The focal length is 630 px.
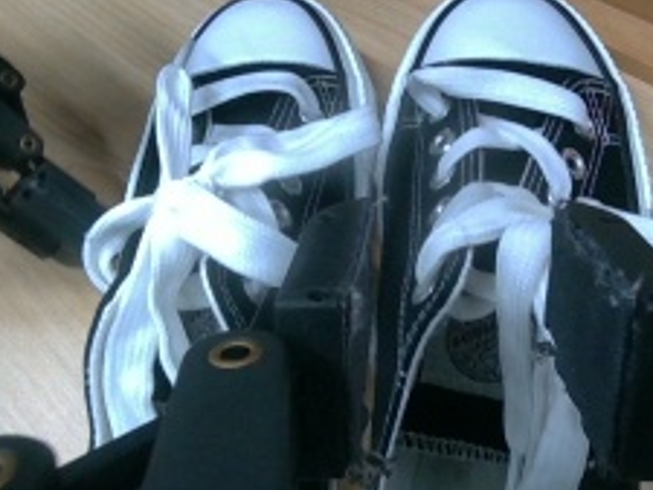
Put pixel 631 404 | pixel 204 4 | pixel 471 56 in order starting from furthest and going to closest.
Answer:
1. pixel 204 4
2. pixel 471 56
3. pixel 631 404

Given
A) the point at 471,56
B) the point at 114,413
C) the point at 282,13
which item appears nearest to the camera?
the point at 114,413

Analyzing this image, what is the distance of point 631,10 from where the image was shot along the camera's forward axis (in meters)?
0.250

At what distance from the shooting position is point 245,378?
0.068 m

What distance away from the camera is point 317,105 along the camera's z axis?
207 millimetres

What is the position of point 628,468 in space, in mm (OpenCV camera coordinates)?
(37, 28, 74)

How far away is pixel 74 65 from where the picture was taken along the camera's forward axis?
31.3cm

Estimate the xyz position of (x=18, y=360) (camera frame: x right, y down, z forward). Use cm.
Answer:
(-11.0, 4.2, 24.3)

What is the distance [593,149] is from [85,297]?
0.623 ft

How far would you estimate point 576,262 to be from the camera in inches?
3.39

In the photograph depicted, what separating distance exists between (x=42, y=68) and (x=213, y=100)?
0.489ft

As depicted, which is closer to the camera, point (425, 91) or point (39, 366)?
point (425, 91)

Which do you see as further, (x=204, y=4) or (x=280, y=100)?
(x=204, y=4)

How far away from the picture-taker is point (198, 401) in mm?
65

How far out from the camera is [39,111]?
0.302m

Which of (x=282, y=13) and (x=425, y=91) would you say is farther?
(x=282, y=13)

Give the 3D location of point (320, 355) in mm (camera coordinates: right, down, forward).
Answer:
(0, 13, 76)

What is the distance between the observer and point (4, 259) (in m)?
0.266

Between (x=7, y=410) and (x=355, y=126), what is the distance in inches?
6.32

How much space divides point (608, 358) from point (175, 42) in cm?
27.7

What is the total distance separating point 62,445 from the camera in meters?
0.224

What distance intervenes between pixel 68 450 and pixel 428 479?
0.396 feet

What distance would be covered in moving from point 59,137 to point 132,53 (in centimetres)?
5.3
